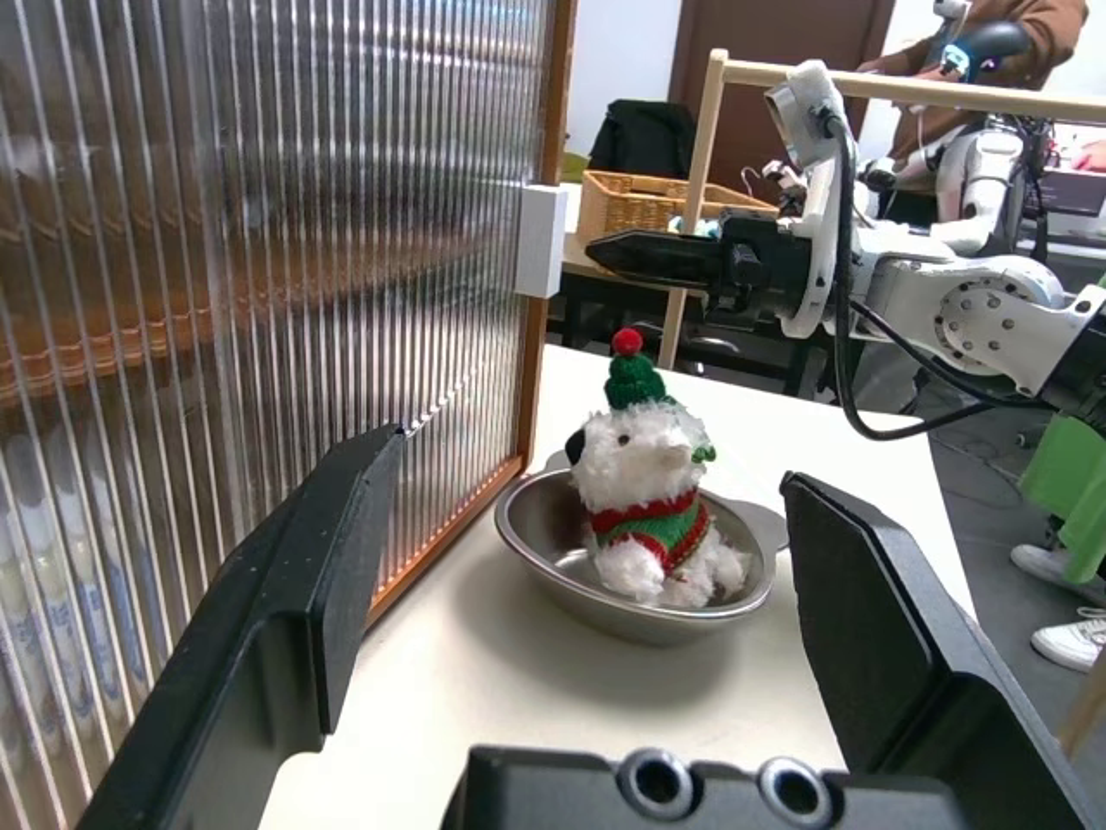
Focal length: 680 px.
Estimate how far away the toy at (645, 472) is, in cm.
34.2
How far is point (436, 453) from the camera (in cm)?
35.6
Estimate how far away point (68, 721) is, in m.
0.18
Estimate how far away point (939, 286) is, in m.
0.34
